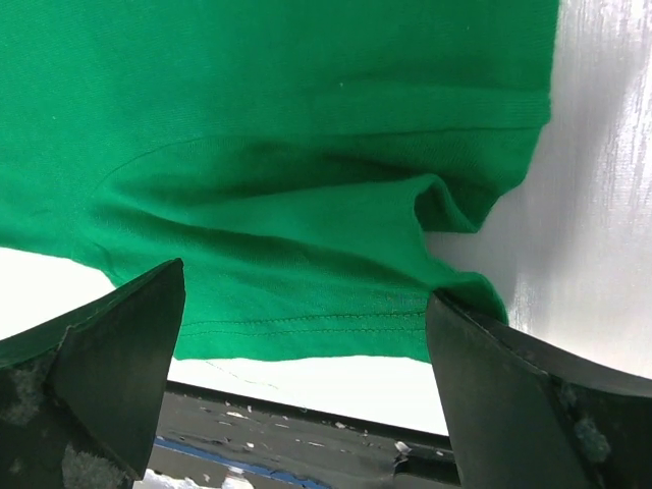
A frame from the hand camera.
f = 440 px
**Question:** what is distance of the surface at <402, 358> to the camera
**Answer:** Roughly 6.9 in from the viewpoint.

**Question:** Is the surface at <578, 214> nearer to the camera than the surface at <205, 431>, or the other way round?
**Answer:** The surface at <578, 214> is closest.

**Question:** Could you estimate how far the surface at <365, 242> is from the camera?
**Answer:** 5.6 in from the camera.

